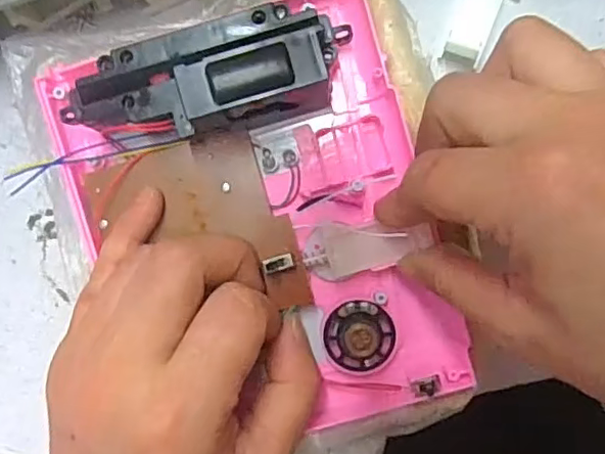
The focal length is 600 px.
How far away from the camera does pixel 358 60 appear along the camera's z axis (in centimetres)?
23.6

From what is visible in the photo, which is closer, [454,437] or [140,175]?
[140,175]

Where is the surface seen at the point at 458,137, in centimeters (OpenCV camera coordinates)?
(4.8, -2.8, 18.7)

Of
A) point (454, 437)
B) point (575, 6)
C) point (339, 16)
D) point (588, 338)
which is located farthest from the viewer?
point (454, 437)

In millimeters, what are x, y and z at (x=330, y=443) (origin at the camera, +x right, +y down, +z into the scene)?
(11, 87, 241)

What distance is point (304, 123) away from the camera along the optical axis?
0.24 metres

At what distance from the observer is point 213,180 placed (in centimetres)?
23.7

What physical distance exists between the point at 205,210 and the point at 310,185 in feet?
0.14

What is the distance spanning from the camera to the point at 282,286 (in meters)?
0.23

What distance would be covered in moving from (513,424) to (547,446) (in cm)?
2.1

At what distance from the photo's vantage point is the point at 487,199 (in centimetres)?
16.1

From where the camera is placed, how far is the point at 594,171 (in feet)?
0.48

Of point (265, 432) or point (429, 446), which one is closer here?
point (265, 432)

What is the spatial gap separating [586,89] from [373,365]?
12.8 cm

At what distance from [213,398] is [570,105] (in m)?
0.13

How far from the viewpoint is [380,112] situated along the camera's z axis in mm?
239

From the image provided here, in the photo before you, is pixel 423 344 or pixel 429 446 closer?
pixel 423 344

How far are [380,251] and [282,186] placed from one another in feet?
0.16

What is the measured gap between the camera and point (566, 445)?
13.06 inches

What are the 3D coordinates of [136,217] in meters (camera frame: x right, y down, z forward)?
(-0.062, -0.004, 0.225)

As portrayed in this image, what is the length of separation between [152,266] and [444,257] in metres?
0.10

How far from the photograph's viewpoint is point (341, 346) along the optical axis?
0.24m

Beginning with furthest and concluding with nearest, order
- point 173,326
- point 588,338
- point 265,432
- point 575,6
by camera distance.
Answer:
1. point 575,6
2. point 265,432
3. point 173,326
4. point 588,338
